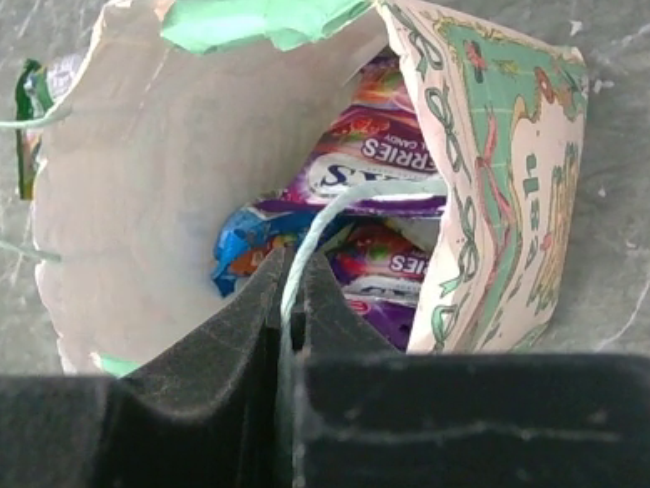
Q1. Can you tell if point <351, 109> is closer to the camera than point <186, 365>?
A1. No.

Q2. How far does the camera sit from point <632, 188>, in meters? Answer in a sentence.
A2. Along the camera's viewing axis, point <632, 188> is 0.403m out.

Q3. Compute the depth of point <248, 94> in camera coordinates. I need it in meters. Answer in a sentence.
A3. The camera is separated from point <248, 94> by 0.363m.

